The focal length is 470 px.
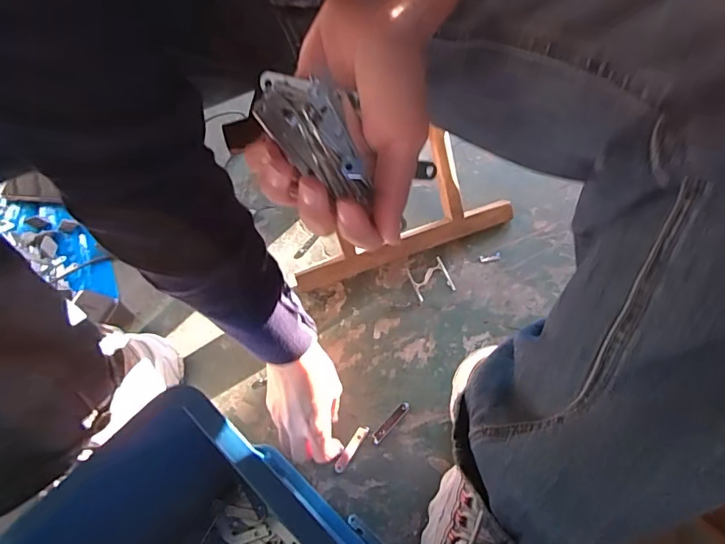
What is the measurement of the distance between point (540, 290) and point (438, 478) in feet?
0.848

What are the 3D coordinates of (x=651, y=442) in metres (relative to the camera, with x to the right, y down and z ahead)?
(0.133, 0.079, 0.213)

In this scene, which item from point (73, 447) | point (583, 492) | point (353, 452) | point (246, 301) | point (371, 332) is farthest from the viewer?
point (371, 332)

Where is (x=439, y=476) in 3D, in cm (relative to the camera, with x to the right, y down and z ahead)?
(8.1, 21.2, 48.8)

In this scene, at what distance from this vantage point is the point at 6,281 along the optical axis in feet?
1.156

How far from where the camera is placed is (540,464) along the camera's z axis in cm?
27.1

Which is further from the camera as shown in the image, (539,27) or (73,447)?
(73,447)

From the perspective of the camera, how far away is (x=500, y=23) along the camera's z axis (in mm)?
217

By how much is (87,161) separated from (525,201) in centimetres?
54.7

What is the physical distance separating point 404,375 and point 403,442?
0.074 meters

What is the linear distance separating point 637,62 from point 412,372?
1.416ft

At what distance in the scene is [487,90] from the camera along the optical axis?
0.821 feet

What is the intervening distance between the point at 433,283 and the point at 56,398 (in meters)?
0.402

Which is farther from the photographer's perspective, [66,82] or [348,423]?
[348,423]

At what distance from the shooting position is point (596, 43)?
0.177m

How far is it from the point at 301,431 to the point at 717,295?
340 mm

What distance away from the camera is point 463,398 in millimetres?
386

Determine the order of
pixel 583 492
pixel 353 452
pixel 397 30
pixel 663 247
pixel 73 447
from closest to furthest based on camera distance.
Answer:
1. pixel 663 247
2. pixel 397 30
3. pixel 583 492
4. pixel 73 447
5. pixel 353 452

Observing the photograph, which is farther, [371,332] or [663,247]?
[371,332]

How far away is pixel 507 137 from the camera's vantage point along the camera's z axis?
261 millimetres

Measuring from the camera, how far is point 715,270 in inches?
6.53

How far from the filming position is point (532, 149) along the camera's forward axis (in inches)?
9.96

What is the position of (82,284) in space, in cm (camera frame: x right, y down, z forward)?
(-37.8, 1.6, 65.9)
